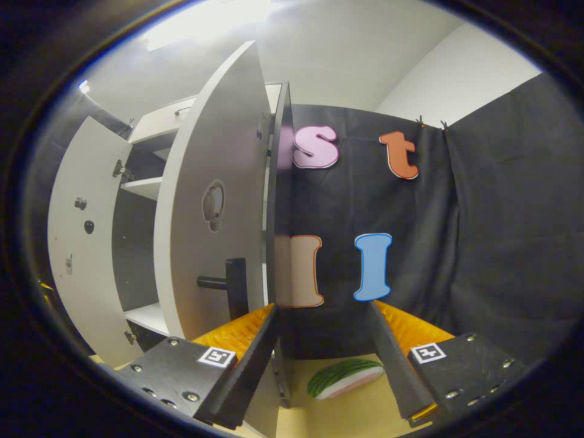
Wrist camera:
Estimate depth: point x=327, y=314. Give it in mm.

669mm

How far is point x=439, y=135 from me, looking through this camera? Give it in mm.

748mm

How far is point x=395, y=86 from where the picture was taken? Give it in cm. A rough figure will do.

144cm

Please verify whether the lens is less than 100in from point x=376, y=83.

yes

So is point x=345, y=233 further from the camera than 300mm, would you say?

yes

